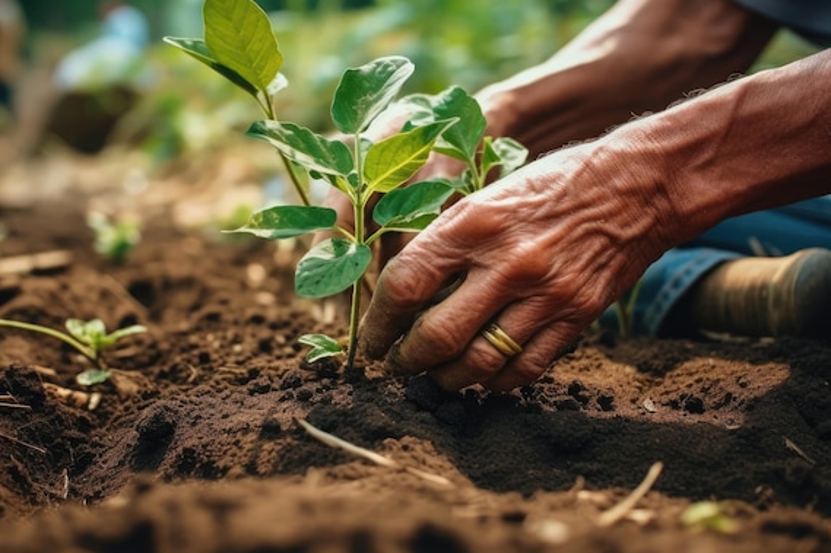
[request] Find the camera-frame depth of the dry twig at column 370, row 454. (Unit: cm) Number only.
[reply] 49.6
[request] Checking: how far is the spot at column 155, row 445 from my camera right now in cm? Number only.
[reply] 55.5
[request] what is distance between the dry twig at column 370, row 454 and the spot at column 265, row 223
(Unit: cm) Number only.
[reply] 10.2
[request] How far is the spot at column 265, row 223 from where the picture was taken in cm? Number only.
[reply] 53.3
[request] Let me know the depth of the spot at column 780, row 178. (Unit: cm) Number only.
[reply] 57.3
